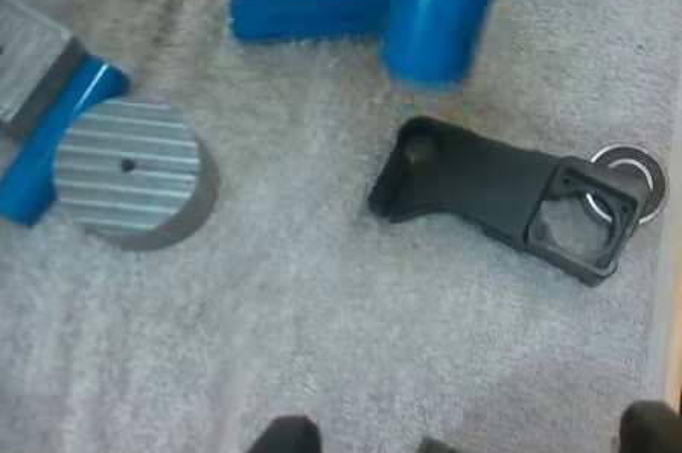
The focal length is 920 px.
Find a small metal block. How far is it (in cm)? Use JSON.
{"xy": [3, 55], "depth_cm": 32.7}
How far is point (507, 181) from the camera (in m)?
0.333
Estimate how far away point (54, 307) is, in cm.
33.5
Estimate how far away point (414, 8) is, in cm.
16.1
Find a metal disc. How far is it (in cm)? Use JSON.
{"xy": [629, 160], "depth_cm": 34.4}
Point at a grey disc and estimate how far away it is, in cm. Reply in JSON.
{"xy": [134, 175], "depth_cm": 31.7}
